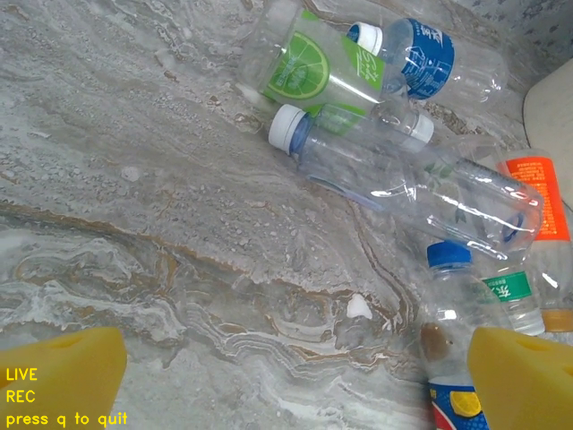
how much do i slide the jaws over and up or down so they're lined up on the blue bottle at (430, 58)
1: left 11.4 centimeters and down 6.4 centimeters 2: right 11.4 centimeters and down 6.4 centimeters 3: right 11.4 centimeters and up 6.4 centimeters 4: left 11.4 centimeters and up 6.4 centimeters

3

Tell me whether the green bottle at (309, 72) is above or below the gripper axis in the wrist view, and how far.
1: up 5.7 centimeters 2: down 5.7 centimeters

1

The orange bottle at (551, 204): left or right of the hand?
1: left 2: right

2

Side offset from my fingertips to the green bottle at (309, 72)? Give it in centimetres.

Right 0.9 centimeters.

